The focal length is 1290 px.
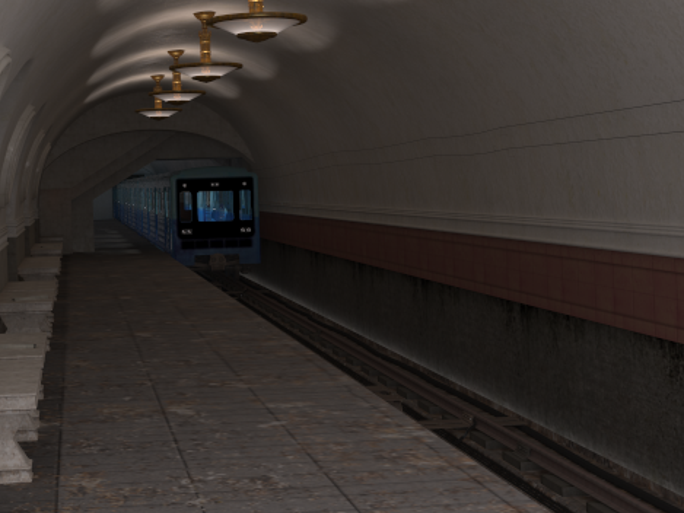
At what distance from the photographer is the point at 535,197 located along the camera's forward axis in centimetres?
1353

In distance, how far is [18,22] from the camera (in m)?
8.70

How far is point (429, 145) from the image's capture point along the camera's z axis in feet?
55.1

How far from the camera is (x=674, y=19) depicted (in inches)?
371

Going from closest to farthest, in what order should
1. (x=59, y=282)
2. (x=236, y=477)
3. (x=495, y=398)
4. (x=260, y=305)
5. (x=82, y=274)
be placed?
1. (x=236, y=477)
2. (x=495, y=398)
3. (x=59, y=282)
4. (x=82, y=274)
5. (x=260, y=305)

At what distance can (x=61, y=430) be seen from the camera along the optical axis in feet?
28.9

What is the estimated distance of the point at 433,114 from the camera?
16.0 metres

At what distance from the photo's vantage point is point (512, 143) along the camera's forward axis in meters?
13.8

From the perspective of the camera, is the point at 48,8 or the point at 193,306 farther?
the point at 193,306

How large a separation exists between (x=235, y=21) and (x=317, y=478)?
6.14 metres

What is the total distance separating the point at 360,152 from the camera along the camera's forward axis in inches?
812

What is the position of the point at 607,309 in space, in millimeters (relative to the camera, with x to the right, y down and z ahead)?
(2348, 462, 12014)

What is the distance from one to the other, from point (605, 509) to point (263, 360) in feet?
11.1

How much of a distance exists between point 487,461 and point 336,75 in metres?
7.59

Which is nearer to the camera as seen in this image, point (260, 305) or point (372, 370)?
point (372, 370)

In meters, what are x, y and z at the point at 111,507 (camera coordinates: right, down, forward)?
(-1.19, 1.30, 6.69)

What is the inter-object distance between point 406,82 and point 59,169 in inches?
692

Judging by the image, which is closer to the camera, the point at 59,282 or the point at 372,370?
the point at 372,370

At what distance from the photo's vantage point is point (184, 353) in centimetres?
1277

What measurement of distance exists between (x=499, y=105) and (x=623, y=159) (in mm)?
2619

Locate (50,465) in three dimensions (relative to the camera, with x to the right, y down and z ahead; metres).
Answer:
(-1.74, 1.26, 7.70)

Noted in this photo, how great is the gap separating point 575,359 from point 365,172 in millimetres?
8244

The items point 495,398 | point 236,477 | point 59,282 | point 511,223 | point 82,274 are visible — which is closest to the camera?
point 236,477
